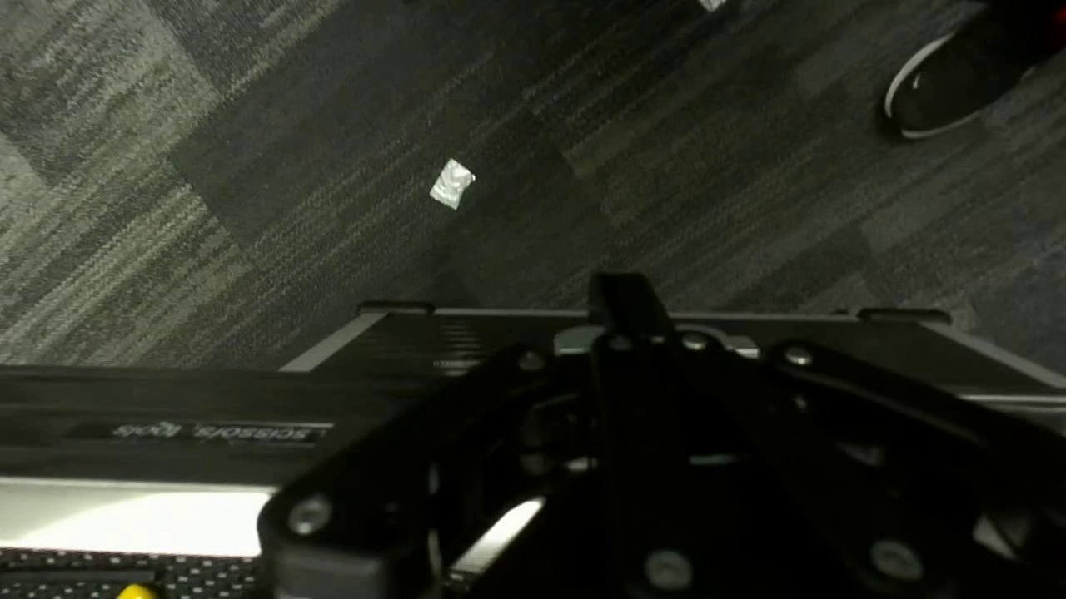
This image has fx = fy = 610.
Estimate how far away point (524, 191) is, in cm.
97.4
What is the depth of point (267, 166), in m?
1.000
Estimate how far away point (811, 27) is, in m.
0.876
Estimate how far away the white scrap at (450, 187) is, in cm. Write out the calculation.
True span ≈ 6.9 cm
Endpoints: (441, 203), (463, 166)
Apparent span = √((463 − 441)² + (203 − 166)²) = 43 px
Depth = focal length × true span ÷ apparent span = 610 × 6.9 ÷ 43 = 97.9 cm
